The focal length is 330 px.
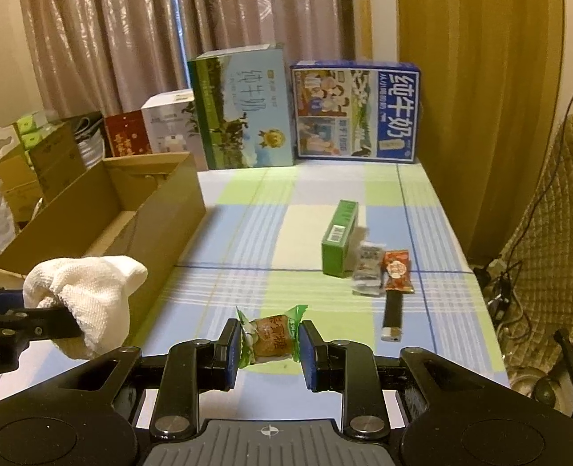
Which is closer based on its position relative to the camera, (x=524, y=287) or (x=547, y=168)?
(x=547, y=168)

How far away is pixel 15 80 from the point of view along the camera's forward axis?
1.364 metres

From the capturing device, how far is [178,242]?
0.527 metres

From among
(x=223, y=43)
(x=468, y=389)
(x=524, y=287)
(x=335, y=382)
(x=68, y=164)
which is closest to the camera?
(x=468, y=389)

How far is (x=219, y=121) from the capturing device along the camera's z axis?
2.295ft

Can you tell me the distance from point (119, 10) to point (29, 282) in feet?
5.757

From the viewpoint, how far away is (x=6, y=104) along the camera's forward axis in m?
1.337

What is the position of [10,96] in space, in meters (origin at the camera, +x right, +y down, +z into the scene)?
(-1.629, -0.853, 1.355)

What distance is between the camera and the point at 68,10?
1244 millimetres

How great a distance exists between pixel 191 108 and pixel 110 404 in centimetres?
71.8

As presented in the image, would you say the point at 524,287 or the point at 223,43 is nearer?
the point at 524,287

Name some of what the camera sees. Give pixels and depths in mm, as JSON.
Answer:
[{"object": "black lighter", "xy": [393, 319], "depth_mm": 397}, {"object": "green carton", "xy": [339, 239], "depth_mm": 452}, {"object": "box", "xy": [163, 212], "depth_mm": 471}, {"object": "green-wrapped snack", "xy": [270, 334], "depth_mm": 135}, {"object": "grey packet", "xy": [368, 268], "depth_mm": 452}, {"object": "checked tablecloth", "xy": [252, 216], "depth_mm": 611}]

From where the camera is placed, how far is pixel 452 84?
70.0 centimetres

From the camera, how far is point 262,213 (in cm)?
61.6

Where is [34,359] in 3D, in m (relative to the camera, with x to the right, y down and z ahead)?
(-0.368, 0.182, 0.357)

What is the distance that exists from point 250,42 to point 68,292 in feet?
5.123

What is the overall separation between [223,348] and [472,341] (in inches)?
14.87

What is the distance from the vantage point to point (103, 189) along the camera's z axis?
0.600 metres
